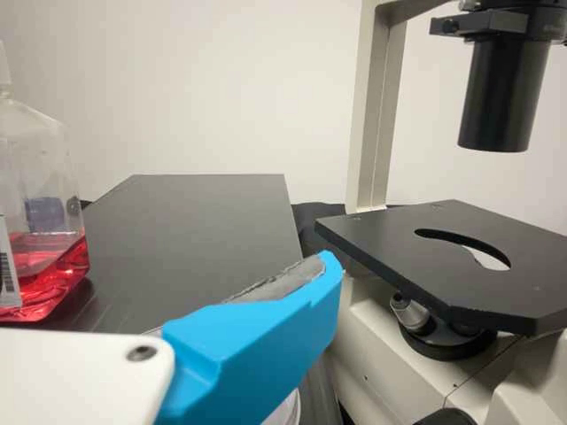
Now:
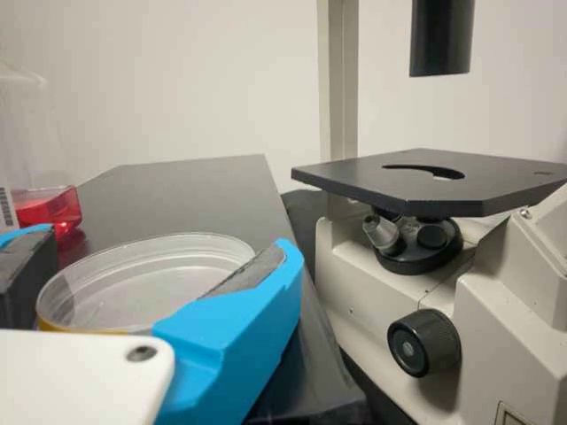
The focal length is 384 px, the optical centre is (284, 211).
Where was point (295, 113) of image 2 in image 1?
[319, 126]
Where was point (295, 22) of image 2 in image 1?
[328, 33]
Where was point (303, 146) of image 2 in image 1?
[324, 160]
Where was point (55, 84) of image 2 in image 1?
[77, 78]
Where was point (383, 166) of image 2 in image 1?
[416, 231]
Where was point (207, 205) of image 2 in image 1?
[223, 255]
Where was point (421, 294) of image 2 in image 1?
[448, 388]
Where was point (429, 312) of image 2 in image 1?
[457, 416]
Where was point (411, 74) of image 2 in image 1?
[460, 143]
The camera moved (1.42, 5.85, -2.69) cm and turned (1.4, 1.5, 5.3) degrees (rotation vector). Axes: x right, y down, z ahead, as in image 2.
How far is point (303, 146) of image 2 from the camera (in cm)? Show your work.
Same point in image 1: (324, 160)
Lens distortion: small
Corrected for the turn = (324, 160) rotated by (-1.4, -1.5, -5.3) degrees = (309, 167)
Shift in y = 167 - 146 = 21 px
Pixels from centre = 167 - 211 = -44 px
Depth = (focal length · move down - pixels from centre · move ahead) / shift = (384 · 5.85 - (-44) · (-2.69)) / 21 = (2246.4 - 118.36) / 21 = 2128.04 / 21 = 101.3 cm
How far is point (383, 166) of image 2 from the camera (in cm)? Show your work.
Same point in image 1: (416, 231)
Lens distortion: small
Corrected for the turn = (416, 231) rotated by (-1.4, -1.5, -5.3) degrees = (407, 228)
Shift in y = 228 - 166 = 62 px
Pixels from centre = 228 - 211 = 17 px
Depth = (focal length · move down - pixels from centre · move ahead) / shift = (384 · 5.85 - 17 · (-2.69)) / 62 = (2246.4 - (-45.73)) / 62 = 2292.13 / 62 = 37.0 cm
